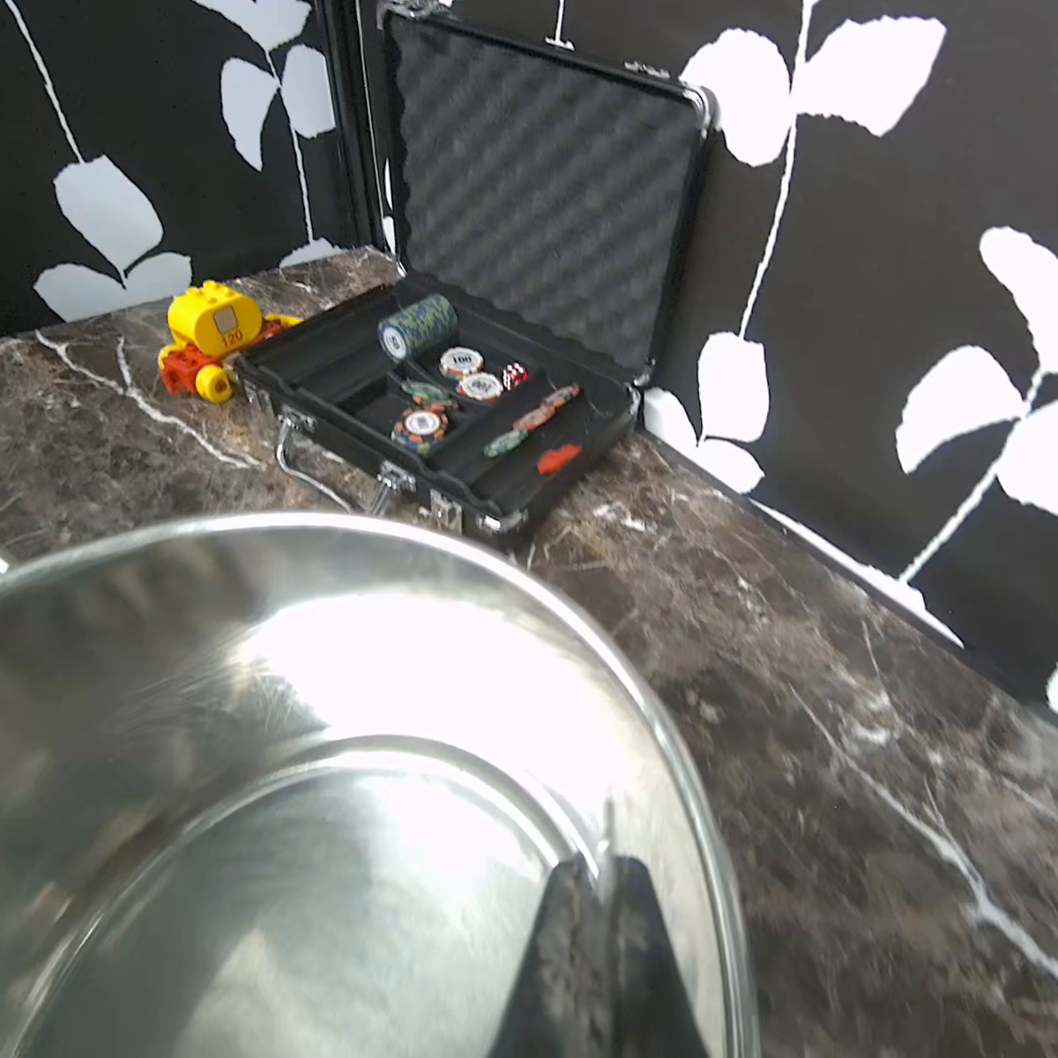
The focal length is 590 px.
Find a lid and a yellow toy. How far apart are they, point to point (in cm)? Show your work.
Lid: pixel (541, 152), depth ≈ 47.9 cm
Yellow toy: pixel (219, 321), depth ≈ 49.2 cm
Difference across the image ≈ 29.5 cm
Depth difference = 49.2 − 47.9 = 1.3 cm
Total distance = √(difference across the image² + depth difference²) = √(29.5² + 1.3²) = 29.5 cm
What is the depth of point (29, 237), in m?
0.546
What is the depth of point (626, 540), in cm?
46.2
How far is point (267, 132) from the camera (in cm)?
63.8
